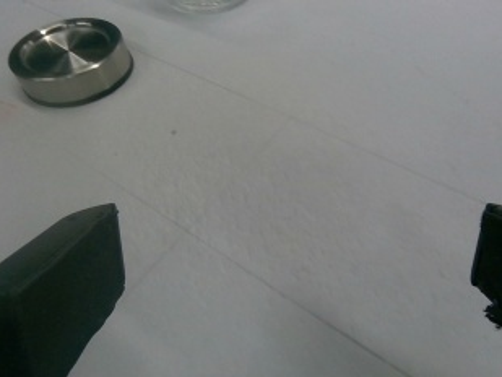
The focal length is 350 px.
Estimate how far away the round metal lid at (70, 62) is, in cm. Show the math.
True size ≈ 6.6 cm
Edge pixels: (20, 82), (123, 41)
Apparent size = √((123 − 20)² + (82 − 41)²) = 111 px
Depth = focal length × true size / apparent size = 350 × 6.6 / 111 = 20.8 cm
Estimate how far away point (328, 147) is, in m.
0.20
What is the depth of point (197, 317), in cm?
14.4
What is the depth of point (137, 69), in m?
0.24
